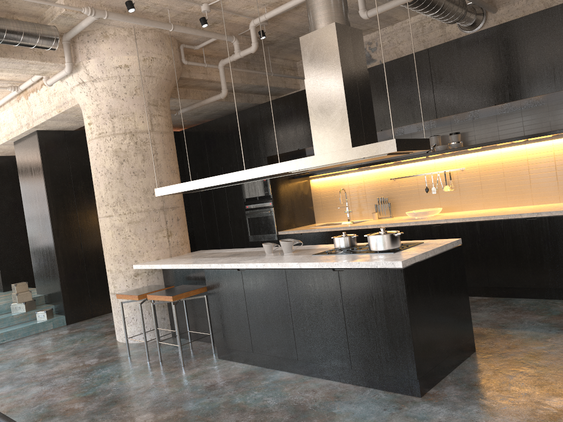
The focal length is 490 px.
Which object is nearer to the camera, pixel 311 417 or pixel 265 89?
pixel 311 417

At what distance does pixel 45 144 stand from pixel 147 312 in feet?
11.3

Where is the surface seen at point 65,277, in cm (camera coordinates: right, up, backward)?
(-334, -103, -754)

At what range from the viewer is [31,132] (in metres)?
7.54

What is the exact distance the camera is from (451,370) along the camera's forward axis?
370 cm

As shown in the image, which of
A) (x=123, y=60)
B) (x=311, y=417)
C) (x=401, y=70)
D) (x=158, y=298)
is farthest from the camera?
(x=401, y=70)

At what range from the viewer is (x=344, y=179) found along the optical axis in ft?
26.6

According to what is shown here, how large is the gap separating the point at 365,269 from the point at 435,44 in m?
4.58

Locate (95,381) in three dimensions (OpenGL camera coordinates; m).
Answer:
(-1.77, -1.62, -4.65)

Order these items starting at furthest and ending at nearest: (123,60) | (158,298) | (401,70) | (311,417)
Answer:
1. (401,70)
2. (123,60)
3. (158,298)
4. (311,417)

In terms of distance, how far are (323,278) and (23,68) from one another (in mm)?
4209

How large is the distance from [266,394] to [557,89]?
4.13 m

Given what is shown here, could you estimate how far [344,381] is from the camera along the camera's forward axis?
3.77m

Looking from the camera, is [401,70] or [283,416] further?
[401,70]

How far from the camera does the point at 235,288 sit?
4.49 meters

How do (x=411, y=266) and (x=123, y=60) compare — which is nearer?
(x=411, y=266)

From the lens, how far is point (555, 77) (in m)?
4.97

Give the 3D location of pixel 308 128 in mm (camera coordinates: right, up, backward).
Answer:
(402, 1221, -7195)

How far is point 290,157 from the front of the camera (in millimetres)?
8262

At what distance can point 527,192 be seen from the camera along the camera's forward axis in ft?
20.4

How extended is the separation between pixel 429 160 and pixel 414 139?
358 cm

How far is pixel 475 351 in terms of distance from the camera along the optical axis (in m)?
4.04

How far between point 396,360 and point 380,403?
1.03 feet
